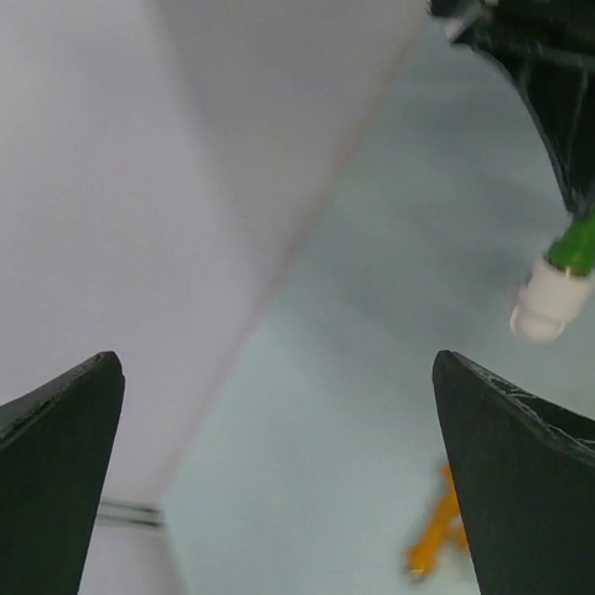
1. Suppose the picture is shown in a mirror. Does the white fitting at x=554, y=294 then appear on the left?
A) yes B) no
A)
2. If the photo were rotated a quarter turn counterclockwise, would the white fitting end up nearer the top or bottom?
A) top B) bottom
A)
